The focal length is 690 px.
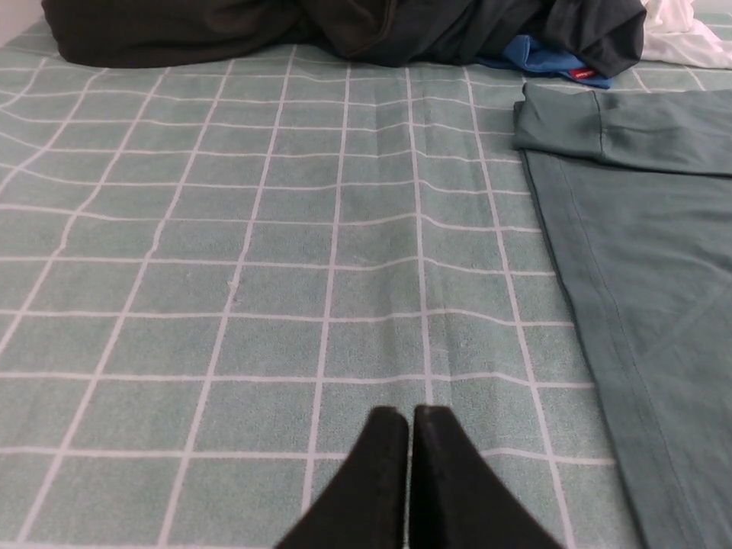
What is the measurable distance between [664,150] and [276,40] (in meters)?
0.330

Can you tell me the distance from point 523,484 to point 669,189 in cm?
25.1

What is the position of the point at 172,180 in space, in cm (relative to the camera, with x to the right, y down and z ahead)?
(-11.8, -5.8, 42.9)

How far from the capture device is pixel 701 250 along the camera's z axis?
1.235 ft

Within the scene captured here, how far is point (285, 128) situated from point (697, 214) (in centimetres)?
27.4

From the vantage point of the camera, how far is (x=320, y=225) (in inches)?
15.48

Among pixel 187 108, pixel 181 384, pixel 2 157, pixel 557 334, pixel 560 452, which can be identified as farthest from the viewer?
pixel 187 108

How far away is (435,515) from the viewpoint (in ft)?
0.282

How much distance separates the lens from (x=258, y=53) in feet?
1.932

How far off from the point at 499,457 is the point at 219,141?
29.8 centimetres

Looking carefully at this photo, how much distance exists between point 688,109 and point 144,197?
0.400 meters

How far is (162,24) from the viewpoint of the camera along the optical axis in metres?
0.544

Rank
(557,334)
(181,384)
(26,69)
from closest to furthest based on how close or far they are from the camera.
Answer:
1. (181,384)
2. (557,334)
3. (26,69)

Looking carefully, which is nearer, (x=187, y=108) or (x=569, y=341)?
(x=569, y=341)

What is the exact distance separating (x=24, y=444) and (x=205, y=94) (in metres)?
0.322

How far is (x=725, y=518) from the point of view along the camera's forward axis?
0.814 ft

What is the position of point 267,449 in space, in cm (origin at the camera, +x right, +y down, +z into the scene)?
(-3.9, 6.9, 27.3)

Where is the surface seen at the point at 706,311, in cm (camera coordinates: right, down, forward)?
(16.9, 1.8, 33.6)

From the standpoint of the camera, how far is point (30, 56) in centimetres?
57.5

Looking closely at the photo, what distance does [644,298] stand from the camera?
344 mm

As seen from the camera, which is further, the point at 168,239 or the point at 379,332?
the point at 168,239

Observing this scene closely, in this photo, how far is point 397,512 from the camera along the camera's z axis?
0.272ft
